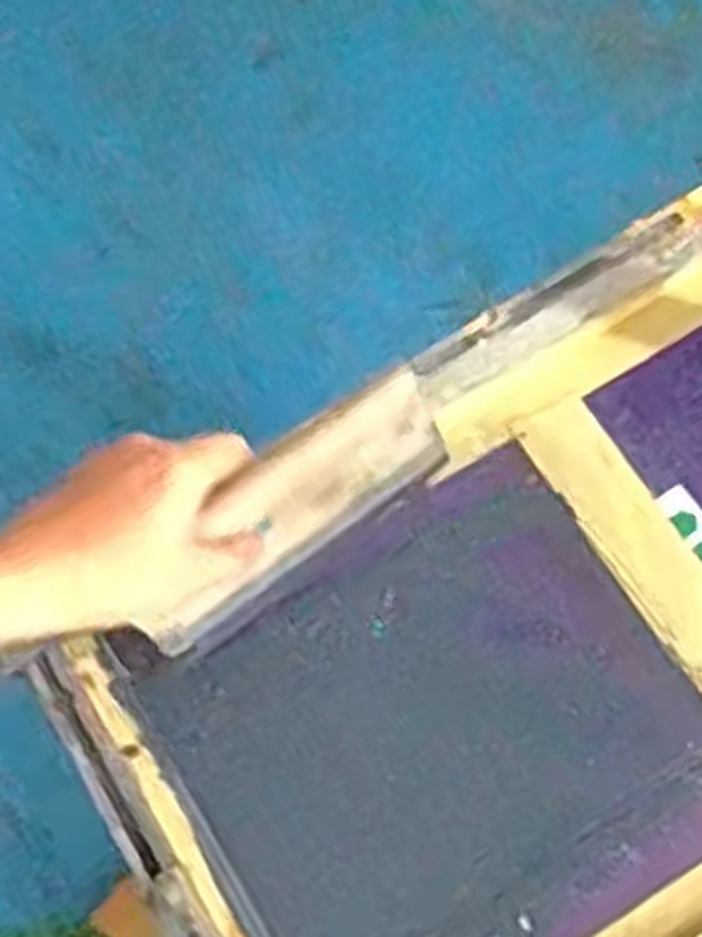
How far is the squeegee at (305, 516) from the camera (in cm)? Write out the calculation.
Edge pixels: (140, 627), (431, 412)
Real size ≈ 18.2 cm
Apparent size = sqrt((431 - 140)^2 + (627 - 412)^2) = 362 px
Focal length ≈ 1260 px
Distance = focal length * real size / apparent size = 1260 * 18.2 / 362 = 63.3 cm
